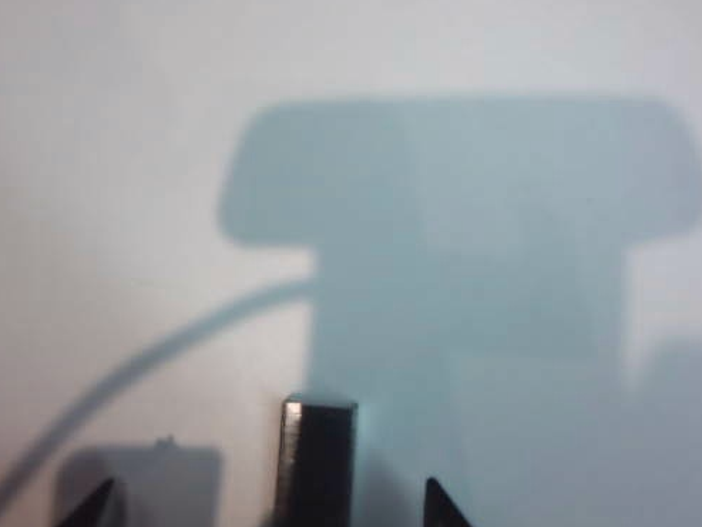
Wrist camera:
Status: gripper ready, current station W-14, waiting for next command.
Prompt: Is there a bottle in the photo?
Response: No, there isn't one.

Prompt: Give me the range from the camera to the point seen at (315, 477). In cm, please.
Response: 11.0 centimetres

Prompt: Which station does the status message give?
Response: Station W-14

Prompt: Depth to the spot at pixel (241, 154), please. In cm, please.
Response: 11.8 centimetres

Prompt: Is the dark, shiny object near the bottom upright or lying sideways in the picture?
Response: It appears upright in the picture, with its long sides running up and down.

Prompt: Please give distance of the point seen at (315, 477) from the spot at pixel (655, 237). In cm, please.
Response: 7.1 centimetres

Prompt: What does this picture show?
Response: A dark, shiny rectangular object sits at the bottom between two dark gripper tips, in front of a pale surface with large bluish-grey shadows on it.

